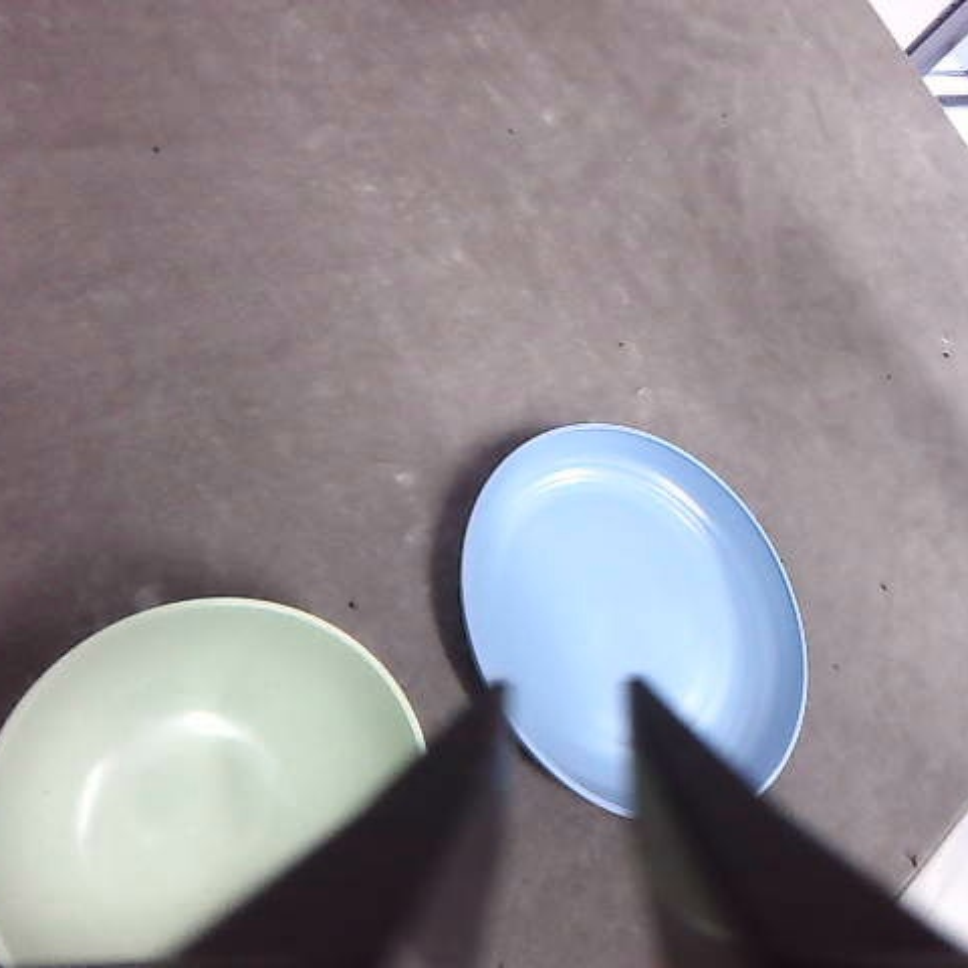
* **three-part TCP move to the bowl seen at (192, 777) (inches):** left: 5 / down: 6 / forward: 7
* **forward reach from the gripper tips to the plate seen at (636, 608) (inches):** 12
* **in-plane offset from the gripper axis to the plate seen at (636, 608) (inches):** right: 1 / down: 6
